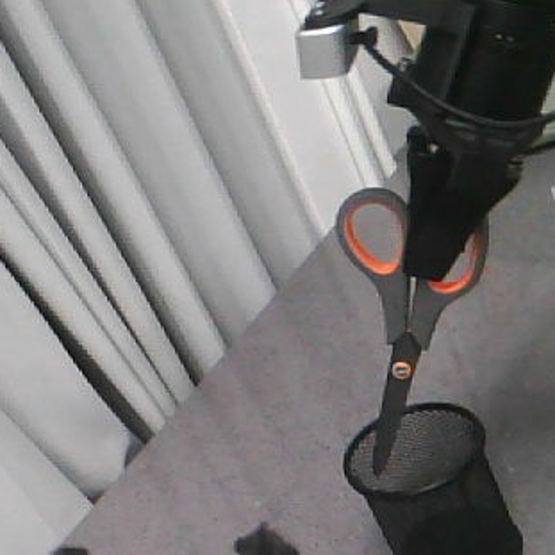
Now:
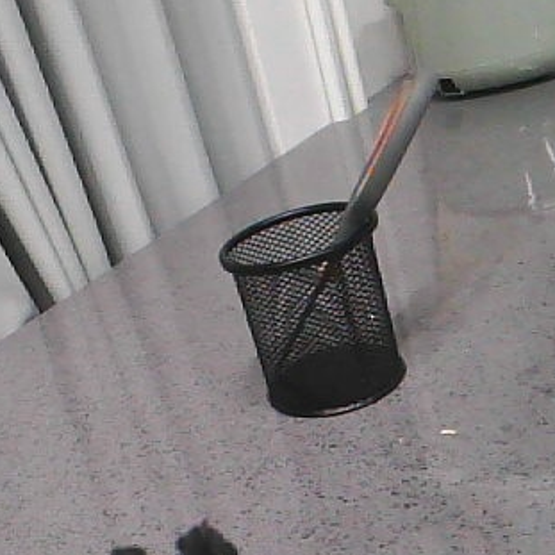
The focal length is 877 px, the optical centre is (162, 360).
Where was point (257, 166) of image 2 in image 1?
[304, 249]
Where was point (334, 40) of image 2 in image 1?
[358, 115]
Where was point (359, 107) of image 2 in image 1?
[389, 169]
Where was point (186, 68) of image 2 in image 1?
[228, 175]
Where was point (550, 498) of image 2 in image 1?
out of view
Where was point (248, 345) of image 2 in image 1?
[353, 495]
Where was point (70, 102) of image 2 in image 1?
[136, 246]
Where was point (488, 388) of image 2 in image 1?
out of view
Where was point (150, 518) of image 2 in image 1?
out of view
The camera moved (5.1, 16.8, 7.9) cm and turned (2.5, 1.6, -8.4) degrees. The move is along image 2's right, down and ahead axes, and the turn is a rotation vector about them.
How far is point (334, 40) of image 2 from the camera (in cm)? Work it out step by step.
In image 1: (358, 115)
Lens distortion: small
With the camera's turn undone = (358, 115) rotated by (-2.5, -1.6, 8.4) degrees = (361, 186)
Parallax in y = 186 - 40 = 146 px
Pixels from centre = 186 - 360 = -174 px
Depth = (focal length * move down - pixels from centre * move ahead) / parallax = (877 * 16.8 - (-174) * 7.9) / 146 = (14733.6 - (-1374.6)) / 146 = 16108.2 / 146 = 110.3 cm
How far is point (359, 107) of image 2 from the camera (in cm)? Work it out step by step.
In image 1: (389, 169)
Lens distortion: small
With the camera's turn undone = (389, 169) rotated by (-2.5, -1.6, 8.4) degrees = (384, 243)
Parallax in y = 243 - 107 = 136 px
Pixels from centre = 243 - 360 = -117 px
Depth = (focal length * move down - pixels from centre * move ahead) / parallax = (877 * 16.8 - (-117) * 7.9) / 136 = (14733.6 - (-924.3)) / 136 = 15657.9 / 136 = 115.1 cm
